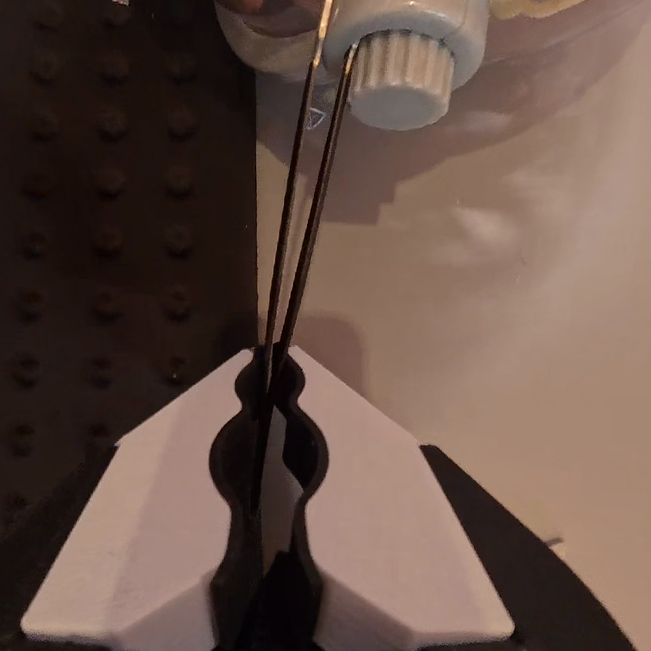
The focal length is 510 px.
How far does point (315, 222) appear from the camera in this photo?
141 millimetres

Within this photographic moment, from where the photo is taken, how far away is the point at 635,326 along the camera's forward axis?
17.9 cm

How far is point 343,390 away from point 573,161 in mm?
137

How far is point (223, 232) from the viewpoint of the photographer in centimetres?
17.4

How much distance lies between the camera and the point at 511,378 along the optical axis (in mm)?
174

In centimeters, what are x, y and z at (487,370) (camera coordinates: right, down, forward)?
(5.2, 1.7, 17.5)

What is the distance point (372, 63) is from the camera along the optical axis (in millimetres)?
108

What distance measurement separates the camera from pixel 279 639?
0.145 meters

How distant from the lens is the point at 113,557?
6.5cm

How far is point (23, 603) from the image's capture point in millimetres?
58

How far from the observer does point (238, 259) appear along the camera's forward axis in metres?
0.174

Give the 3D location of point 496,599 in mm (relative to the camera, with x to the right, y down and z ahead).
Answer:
(22, 37, 66)

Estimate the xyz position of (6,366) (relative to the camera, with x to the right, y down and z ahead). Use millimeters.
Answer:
(-102, 14, 153)
